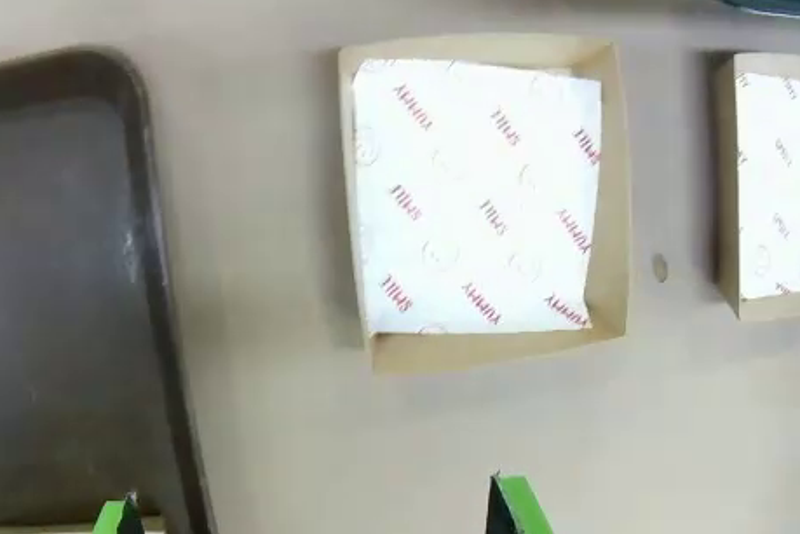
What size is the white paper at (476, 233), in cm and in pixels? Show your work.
True size ≈ 13.2 cm
Edges: (476, 65), (476, 332)
Size in pixels = 332 - 65 = 267 px
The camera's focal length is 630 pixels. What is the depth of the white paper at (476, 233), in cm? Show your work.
Depth = focal length × true size / size in pixels = 630 × 13.2 / 267 = 31.1 cm
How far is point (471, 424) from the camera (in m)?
0.324
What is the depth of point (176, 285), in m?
0.298
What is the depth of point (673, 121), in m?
0.295
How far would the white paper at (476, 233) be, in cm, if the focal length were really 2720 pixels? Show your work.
Depth = focal length × true size / size in pixels = 2720 × 13.2 / 267 = 134.5 cm
